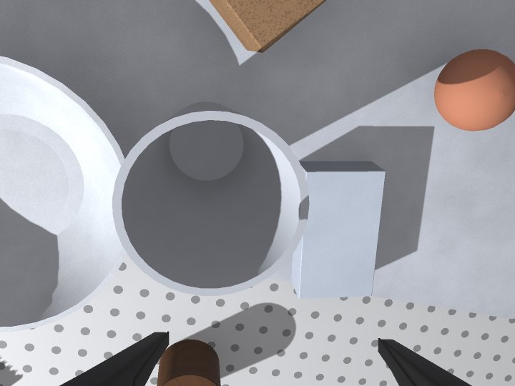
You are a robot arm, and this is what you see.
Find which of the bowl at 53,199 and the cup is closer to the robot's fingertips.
The cup.
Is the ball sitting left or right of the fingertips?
Right.
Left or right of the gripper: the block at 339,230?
Right.
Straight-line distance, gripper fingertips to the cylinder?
Approximately 155 mm.
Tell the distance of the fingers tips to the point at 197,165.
Approximately 140 mm.
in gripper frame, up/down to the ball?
Up by 95 mm.
